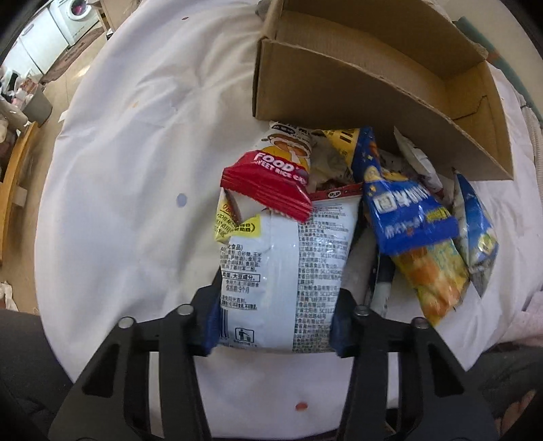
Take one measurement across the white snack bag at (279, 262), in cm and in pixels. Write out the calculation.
Physical span ~ 5.2 cm
Edges: (221, 251), (341, 274)
Span in the image = sqrt((341 - 221)**2 + (274 - 251)**2) = 122 px
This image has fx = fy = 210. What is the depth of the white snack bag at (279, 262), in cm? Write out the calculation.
Depth = focal length * physical span / span in the image = 210 * 5.2 / 122 = 9.0 cm
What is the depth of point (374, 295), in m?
0.133
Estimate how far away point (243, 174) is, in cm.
9.6
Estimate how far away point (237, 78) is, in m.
0.165
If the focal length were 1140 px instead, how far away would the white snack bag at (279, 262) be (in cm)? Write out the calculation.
Depth = focal length * physical span / span in the image = 1140 * 5.2 / 122 = 48.6 cm
